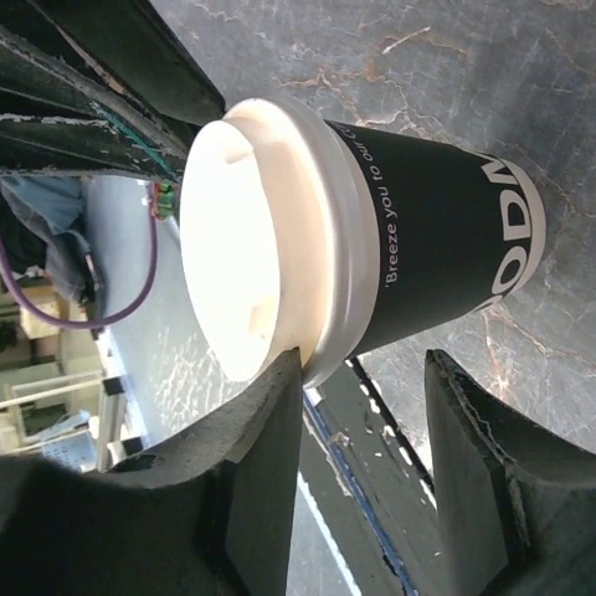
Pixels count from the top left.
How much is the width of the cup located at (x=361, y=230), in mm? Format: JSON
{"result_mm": 76}
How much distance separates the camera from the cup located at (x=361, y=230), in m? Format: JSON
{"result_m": 0.137}
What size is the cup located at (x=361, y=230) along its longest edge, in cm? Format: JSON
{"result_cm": 11.1}
